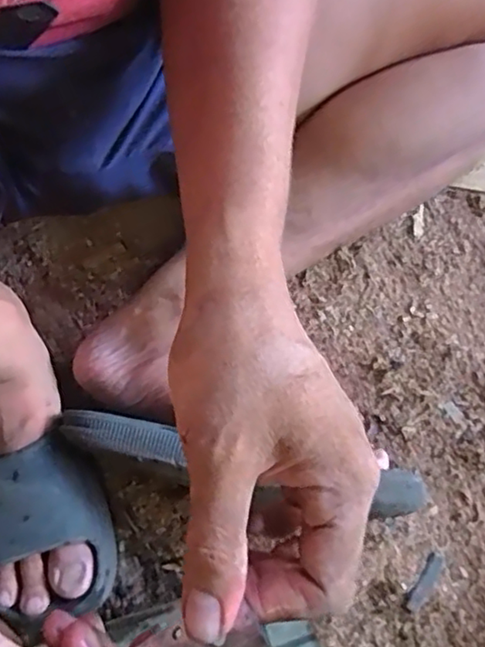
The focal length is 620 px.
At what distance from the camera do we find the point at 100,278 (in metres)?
0.55

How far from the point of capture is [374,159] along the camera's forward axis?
0.45 m

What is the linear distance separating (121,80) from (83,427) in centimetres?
23.3

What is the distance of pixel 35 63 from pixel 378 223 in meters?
0.31

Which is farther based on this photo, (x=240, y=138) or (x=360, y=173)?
(x=360, y=173)

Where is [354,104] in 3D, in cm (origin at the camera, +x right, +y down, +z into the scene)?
(8.0, -15.7, 44.6)

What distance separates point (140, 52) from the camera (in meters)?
0.37

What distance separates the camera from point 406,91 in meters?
0.44

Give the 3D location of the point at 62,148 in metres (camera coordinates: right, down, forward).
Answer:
(-0.115, -0.111, 0.394)

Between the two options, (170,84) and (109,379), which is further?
(109,379)

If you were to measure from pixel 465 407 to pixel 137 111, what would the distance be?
356mm

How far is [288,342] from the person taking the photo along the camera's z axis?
0.769 ft

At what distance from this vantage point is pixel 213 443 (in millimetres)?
217

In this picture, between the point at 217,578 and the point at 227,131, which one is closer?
the point at 217,578

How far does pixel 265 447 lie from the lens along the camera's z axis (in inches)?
8.74

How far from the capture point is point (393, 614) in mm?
467

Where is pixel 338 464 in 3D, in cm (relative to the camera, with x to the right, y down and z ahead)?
(3.5, 5.2, 22.5)

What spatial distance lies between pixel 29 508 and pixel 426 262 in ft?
1.30

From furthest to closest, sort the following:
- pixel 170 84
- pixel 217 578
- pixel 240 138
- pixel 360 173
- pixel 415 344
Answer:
1. pixel 415 344
2. pixel 360 173
3. pixel 170 84
4. pixel 240 138
5. pixel 217 578

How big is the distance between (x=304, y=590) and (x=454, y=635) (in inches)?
12.21

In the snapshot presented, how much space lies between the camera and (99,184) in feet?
1.44

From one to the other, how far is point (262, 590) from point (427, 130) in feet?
1.15

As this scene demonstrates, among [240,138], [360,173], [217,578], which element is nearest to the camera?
[217,578]
